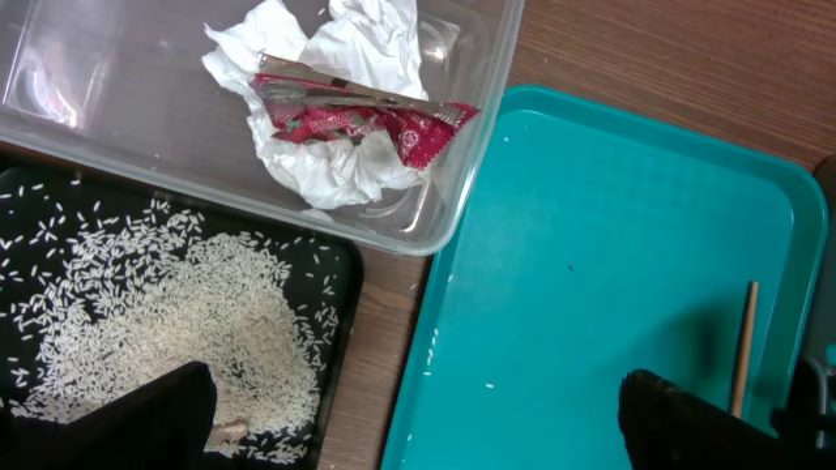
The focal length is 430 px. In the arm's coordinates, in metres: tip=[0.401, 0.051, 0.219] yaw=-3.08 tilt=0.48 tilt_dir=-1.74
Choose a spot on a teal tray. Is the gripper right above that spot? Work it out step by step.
Teal tray: pixel (631, 216)
Where the gripper would land: (382, 285)
Gap right in the picture ≈ 0.197 m
Gap up in the picture ≈ 0.054 m
Picture right, in the arm's axes = (cos(yaw), sin(yaw)) = (cos(-3.08), sin(-3.08)) = (-0.998, -0.062)
Picture up, in the arm's axes = (-sin(yaw), cos(yaw)) = (0.062, -0.998)
Move = gap right × picture right + gap up × picture up = 0.197 × (-0.998, -0.062) + 0.054 × (0.062, -0.998) = (-0.193, -0.066) m
New position = tip + move = (0.401, 0.051) + (-0.193, -0.066) = (0.208, -0.015) m
Distance to move = √((-0.193)² + (-0.066)²) = 0.204 m
Lined up (within 0.02 m)? 0.204 ≥ 0.02, so no
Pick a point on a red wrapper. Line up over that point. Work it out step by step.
Red wrapper: pixel (320, 111)
Where the gripper would land: (382, 285)
Gap right in the picture ≈ -0.040 m
Gap up in the picture ≈ 0.112 m
Picture right, in the arm's axes = (cos(yaw), sin(yaw)) = (cos(-3.08), sin(-3.08)) = (-0.998, -0.062)
Picture up, in the arm's axes = (-sin(yaw), cos(yaw)) = (0.062, -0.998)
Move = gap right × picture right + gap up × picture up = -0.040 × (-0.998, -0.062) + 0.112 × (0.062, -0.998) = (0.047, -0.109) m
New position = tip + move = (0.401, 0.051) + (0.047, -0.109) = (0.448, -0.058) m
Distance to move = √(0.047² + (-0.109)²) = 0.119 m
Lined up before moving (within 0.02 m)? 0.119 ≥ 0.02, so no
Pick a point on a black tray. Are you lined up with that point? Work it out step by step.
Black tray: pixel (123, 195)
Where the gripper would land: (382, 285)
Gap right in the picture ≈ -0.181 m
Gap up in the picture ≈ 0.064 m
Picture right, in the arm's axes = (cos(yaw), sin(yaw)) = (cos(-3.08), sin(-3.08)) = (-0.998, -0.062)
Picture up, in the arm's axes = (-sin(yaw), cos(yaw)) = (0.062, -0.998)
Move = gap right × picture right + gap up × picture up = -0.181 × (-0.998, -0.062) + 0.064 × (0.062, -0.998) = (0.185, -0.053) m
New position = tip + move = (0.401, 0.051) + (0.185, -0.053) = (0.586, -0.002) m
Distance to move = √(0.185² + (-0.053)²) = 0.192 m
Lined up (within 0.02 m)? 0.192 ≥ 0.02, so no
